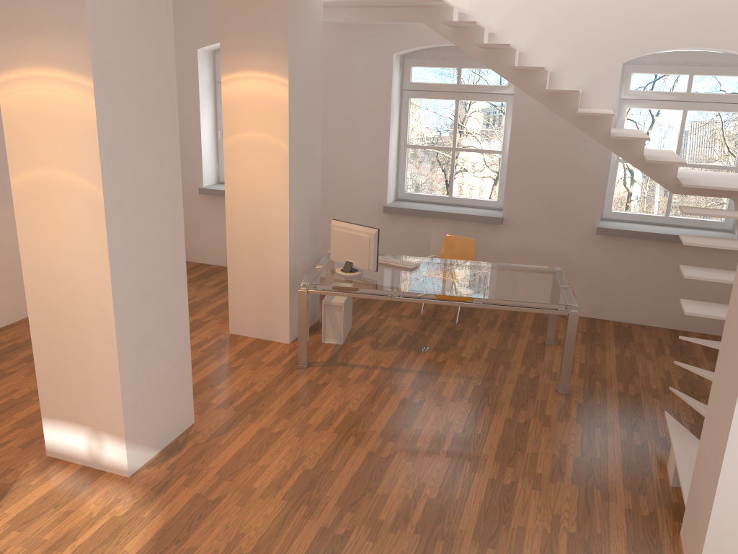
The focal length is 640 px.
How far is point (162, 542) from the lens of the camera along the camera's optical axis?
3364 mm

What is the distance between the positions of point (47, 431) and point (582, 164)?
17.3ft

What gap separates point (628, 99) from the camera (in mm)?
6486

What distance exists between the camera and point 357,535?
3467mm

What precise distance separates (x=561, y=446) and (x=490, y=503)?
88cm

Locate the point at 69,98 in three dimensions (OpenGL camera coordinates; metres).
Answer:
(-1.54, 0.92, -3.28)

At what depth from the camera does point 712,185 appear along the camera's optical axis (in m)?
5.22

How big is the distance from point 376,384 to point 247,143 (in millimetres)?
2323

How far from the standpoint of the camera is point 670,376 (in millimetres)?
5512

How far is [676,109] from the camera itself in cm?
635

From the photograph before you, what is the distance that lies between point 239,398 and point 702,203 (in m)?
6.40

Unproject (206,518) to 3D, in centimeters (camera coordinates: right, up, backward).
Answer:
(-91, -134, -356)

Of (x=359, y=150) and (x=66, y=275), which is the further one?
(x=359, y=150)

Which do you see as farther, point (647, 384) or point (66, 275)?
point (647, 384)

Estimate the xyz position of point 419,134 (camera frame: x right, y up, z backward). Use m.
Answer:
(0.72, 2.01, -9.04)

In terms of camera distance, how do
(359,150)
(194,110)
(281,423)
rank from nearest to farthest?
(281,423) < (359,150) < (194,110)

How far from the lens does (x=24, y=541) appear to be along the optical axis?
11.0ft

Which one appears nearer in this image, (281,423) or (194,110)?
(281,423)

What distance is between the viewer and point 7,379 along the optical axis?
199 inches

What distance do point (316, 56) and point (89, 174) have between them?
287cm

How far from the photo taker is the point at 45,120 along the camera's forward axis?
337cm

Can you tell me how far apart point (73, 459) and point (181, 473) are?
2.31 feet

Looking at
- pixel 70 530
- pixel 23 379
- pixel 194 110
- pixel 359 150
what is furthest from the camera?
pixel 194 110
